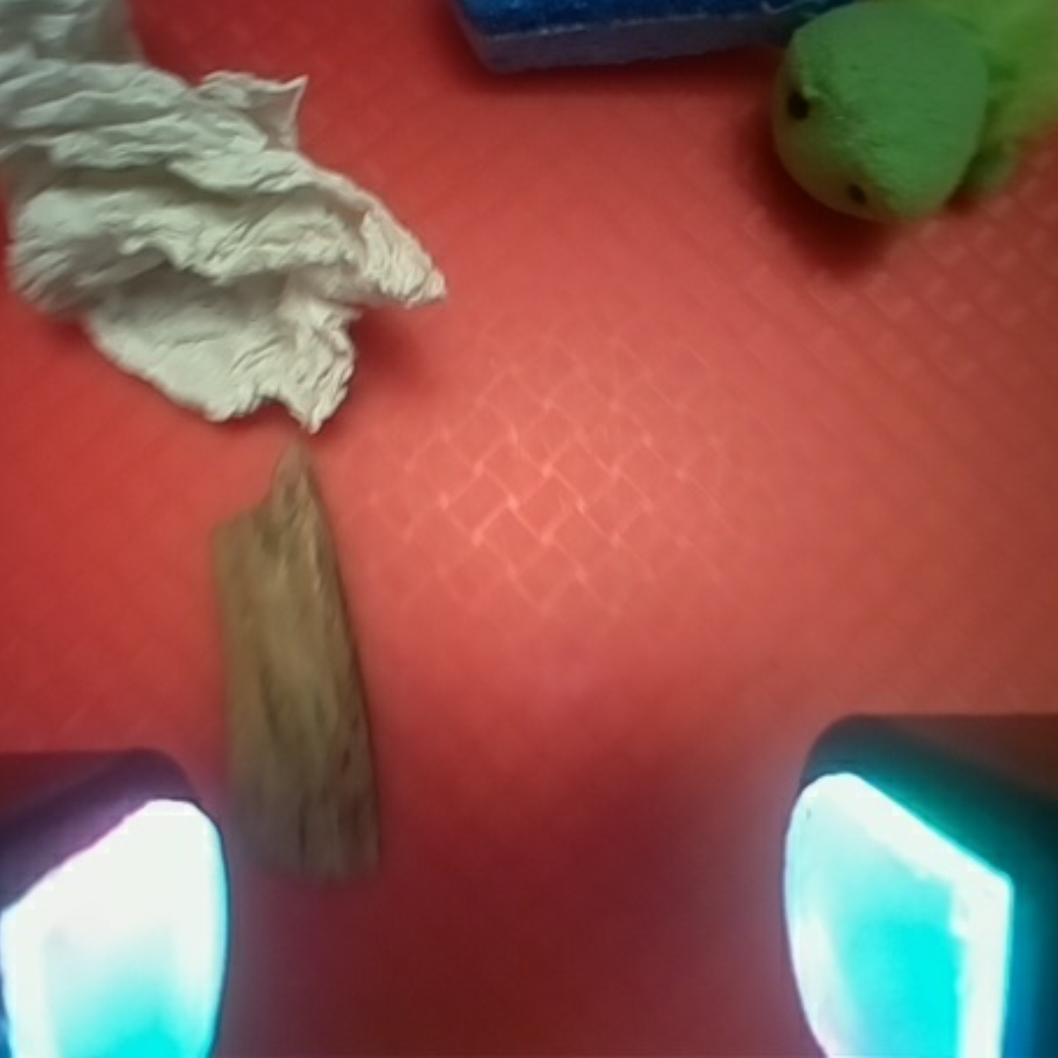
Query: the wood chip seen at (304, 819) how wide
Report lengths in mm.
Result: 21 mm
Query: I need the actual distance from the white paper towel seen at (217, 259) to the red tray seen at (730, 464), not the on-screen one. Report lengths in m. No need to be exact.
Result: 0.09 m
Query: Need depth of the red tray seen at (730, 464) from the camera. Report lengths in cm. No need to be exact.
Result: 13 cm
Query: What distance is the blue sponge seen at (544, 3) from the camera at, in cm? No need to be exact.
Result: 12 cm
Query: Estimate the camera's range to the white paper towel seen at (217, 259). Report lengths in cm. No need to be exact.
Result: 11 cm
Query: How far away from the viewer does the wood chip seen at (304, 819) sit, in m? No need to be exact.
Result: 0.12 m
